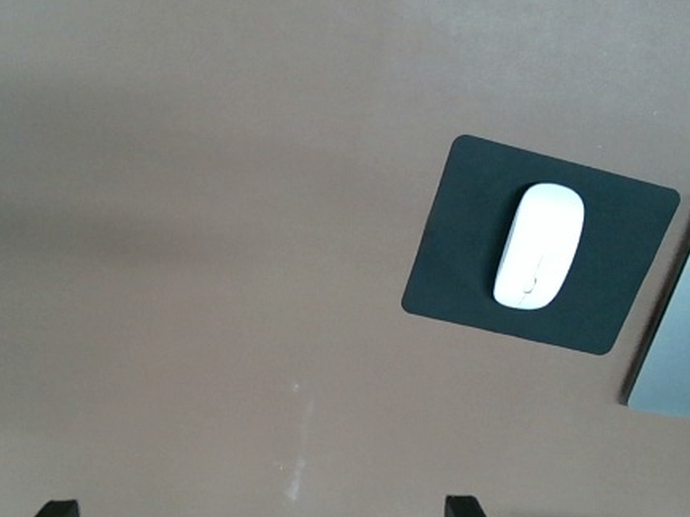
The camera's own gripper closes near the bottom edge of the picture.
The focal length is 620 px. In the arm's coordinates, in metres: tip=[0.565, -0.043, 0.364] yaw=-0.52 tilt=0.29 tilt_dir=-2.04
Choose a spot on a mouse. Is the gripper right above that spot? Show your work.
Mouse: at (544, 233)
Going straight down, the gripper lands at: (283, 188)
Error right in the image ≈ 0.216 m
Error up in the image ≈ -0.040 m
Image right, in the arm's axes = (cos(yaw), sin(yaw)) = (cos(-0.52), sin(-0.52)) = (0.868, -0.497)
Image up, in the arm's axes = (-sin(yaw), cos(yaw)) = (0.497, 0.868)
Move = error right × image right + error up × image up = 0.216 × (0.868, -0.497) + (-0.040) × (0.497, 0.868) = (0.168, -0.142) m
New position = tip + move = (0.565, -0.043) + (0.168, -0.142) = (0.733, -0.185) m
Length of the move = √(0.168² + (-0.142)²) = 0.220 m
Lined up (within 0.02 m)? 0.220 ≥ 0.02, so no
